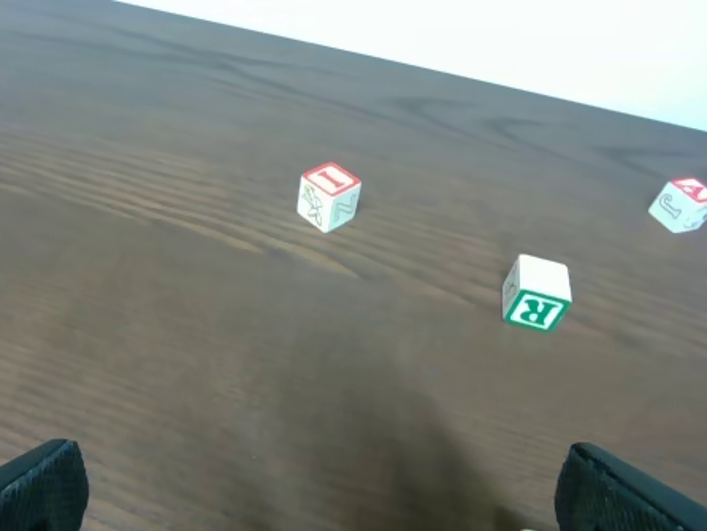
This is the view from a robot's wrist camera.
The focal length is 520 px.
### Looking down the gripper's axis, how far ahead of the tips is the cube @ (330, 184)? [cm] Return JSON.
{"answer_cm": 25.9}

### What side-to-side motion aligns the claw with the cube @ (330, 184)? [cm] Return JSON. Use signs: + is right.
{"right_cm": 0.8}

